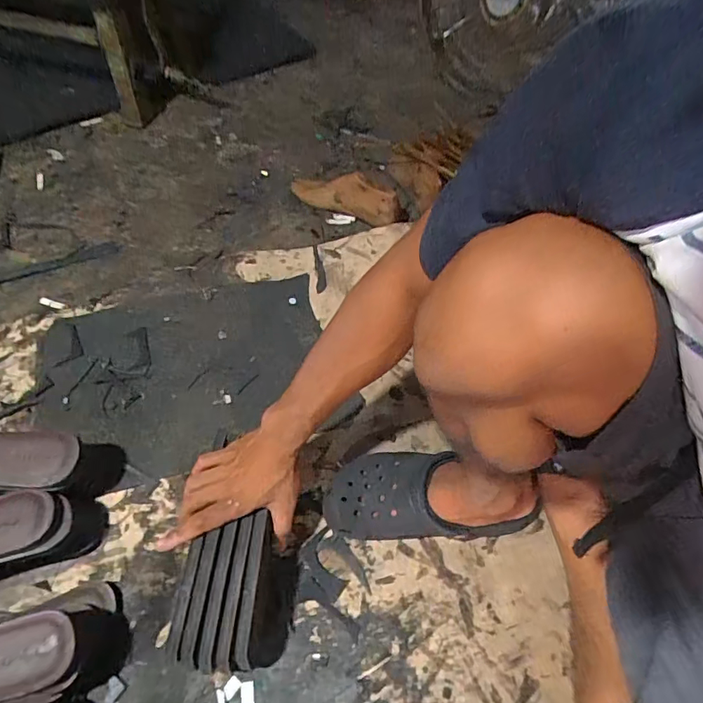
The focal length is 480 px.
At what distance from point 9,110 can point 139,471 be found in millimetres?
890

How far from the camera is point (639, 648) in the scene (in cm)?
41.2

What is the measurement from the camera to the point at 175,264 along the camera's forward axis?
0.792 meters

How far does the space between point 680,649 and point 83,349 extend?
2.523ft

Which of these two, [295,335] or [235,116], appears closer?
[295,335]

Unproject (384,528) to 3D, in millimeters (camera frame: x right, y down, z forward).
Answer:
(40, 211, 574)

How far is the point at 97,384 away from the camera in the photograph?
67.8 cm

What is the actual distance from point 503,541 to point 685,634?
21.2 cm

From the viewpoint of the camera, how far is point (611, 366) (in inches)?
9.05

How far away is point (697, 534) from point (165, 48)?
3.018 feet

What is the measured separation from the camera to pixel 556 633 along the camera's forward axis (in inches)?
21.11

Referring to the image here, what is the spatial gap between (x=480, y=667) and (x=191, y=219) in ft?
2.610

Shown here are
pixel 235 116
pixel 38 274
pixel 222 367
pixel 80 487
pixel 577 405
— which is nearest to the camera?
pixel 577 405

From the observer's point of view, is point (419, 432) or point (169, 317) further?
point (169, 317)

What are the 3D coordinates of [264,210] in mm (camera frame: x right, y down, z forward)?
(-156, -254, 866)

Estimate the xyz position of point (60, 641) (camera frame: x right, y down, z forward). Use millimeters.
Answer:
(-272, 271, 450)

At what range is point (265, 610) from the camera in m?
0.547

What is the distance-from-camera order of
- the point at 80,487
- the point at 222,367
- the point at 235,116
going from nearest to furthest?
1. the point at 80,487
2. the point at 222,367
3. the point at 235,116

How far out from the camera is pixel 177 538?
0.500 meters

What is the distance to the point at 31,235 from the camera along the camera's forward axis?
82.6 centimetres

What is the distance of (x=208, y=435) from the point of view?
2.180ft

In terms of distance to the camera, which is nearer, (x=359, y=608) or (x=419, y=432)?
(x=359, y=608)

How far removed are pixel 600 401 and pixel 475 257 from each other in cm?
9.9
